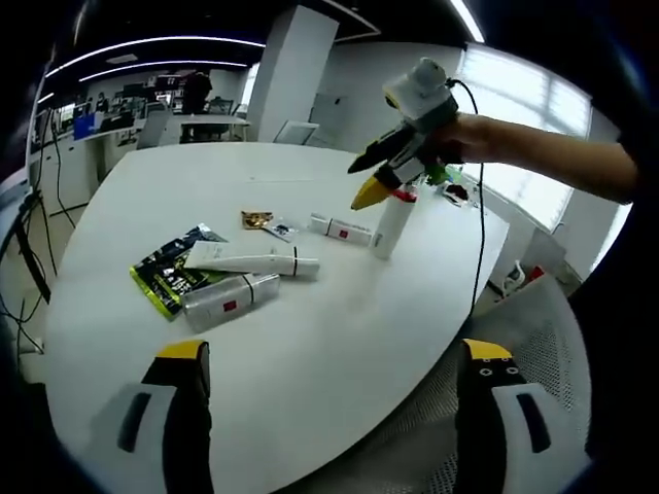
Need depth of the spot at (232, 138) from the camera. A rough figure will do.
318 cm

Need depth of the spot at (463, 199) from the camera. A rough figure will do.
141 cm

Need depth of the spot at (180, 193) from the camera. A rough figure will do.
41 cm

